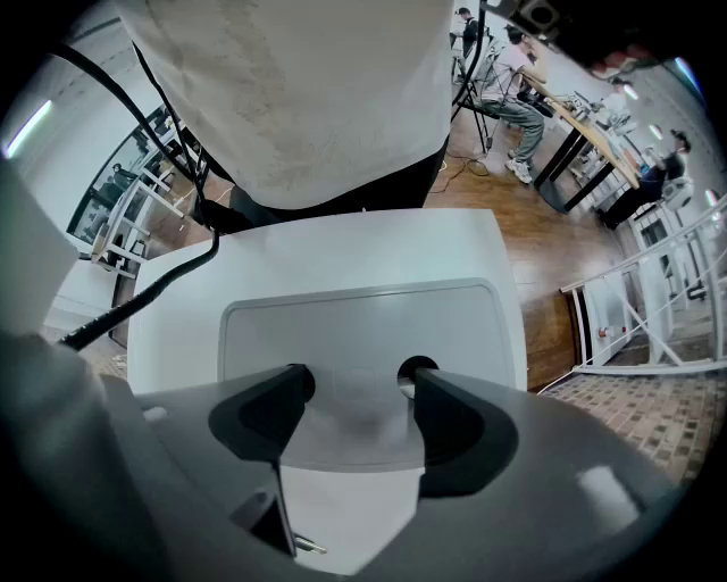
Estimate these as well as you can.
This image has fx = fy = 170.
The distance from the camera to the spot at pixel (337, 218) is 15.1 centimeters.
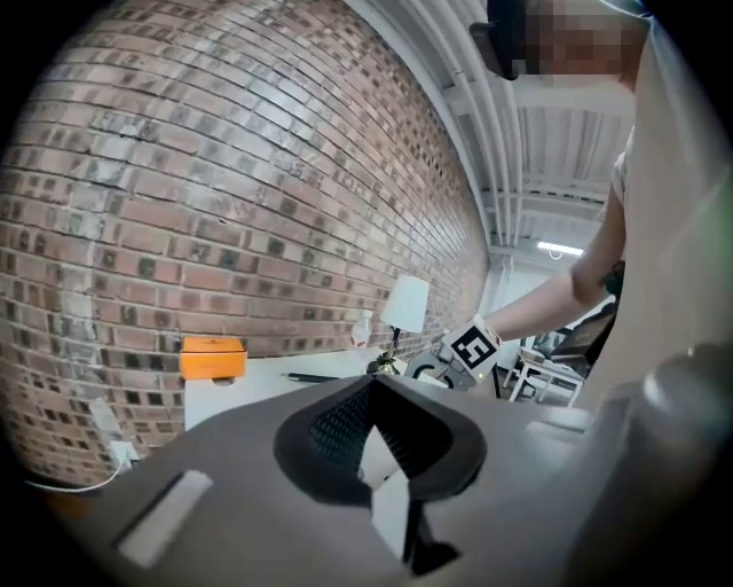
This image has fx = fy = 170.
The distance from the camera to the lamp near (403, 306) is 56.0 centimeters.
